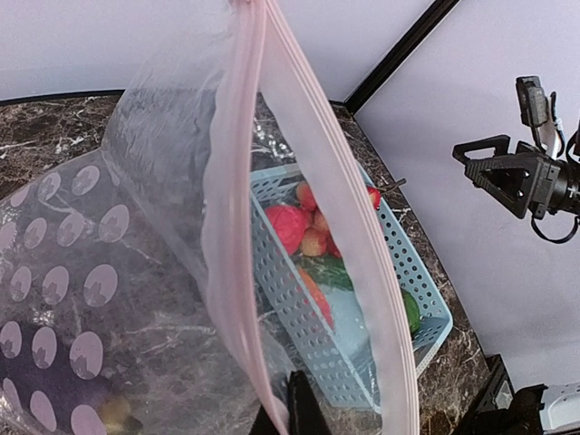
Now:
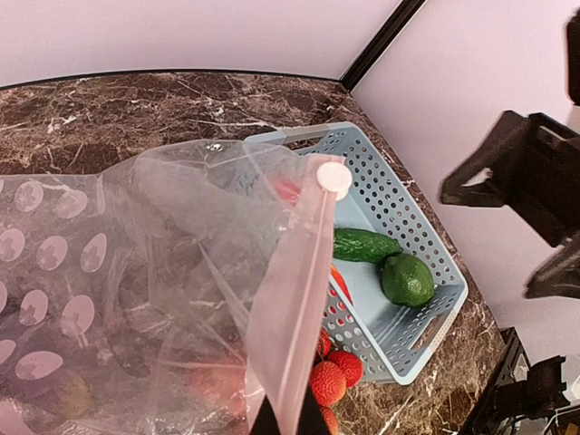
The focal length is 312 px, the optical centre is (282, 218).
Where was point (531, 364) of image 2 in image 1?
[515, 391]
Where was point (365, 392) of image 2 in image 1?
[347, 415]
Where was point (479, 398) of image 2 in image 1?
[459, 423]
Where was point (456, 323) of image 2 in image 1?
[441, 351]
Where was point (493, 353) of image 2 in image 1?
[476, 380]
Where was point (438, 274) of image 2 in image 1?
[425, 306]
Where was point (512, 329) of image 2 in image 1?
[498, 356]
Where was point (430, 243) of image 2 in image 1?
[419, 277]
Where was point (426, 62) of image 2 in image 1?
[430, 91]
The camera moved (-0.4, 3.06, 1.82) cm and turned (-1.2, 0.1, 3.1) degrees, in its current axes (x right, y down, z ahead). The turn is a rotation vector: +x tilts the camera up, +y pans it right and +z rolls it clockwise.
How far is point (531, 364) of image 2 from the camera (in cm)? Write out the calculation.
Same point in image 1: (515, 391)
Lens distortion: too large to triangulate
Depth: about 50.2 cm
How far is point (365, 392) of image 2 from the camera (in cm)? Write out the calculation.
Same point in image 1: (347, 415)
Lens distortion: too large to triangulate
Depth: about 31.6 cm
